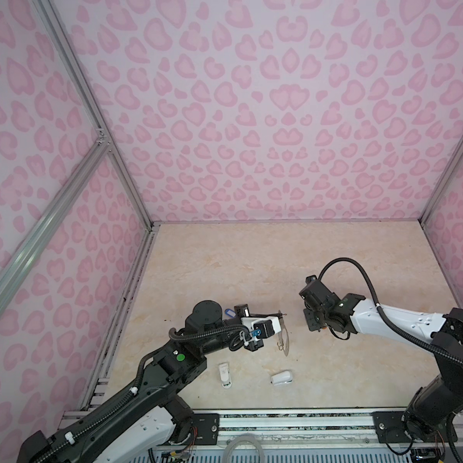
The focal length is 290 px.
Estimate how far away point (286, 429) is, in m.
0.763
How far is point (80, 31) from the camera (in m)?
0.742
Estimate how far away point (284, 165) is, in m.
1.056
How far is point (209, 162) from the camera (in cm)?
104.4
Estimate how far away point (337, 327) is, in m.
0.647
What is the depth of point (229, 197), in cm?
116.9
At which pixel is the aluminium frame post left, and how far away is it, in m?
(65, 44), 0.740 m
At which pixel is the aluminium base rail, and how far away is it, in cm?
(281, 428), 76.3 cm
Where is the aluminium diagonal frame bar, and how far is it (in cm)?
(24, 247), 63.7 cm
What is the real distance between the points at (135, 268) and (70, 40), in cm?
73.1
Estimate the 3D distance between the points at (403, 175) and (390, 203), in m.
0.139
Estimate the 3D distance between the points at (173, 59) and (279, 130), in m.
0.363
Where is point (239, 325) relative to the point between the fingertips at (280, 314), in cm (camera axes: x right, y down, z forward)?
-9.3, 0.7, -7.1
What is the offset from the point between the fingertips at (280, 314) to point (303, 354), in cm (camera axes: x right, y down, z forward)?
7.5, 16.5, 18.2
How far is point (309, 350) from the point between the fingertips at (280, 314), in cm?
26.5
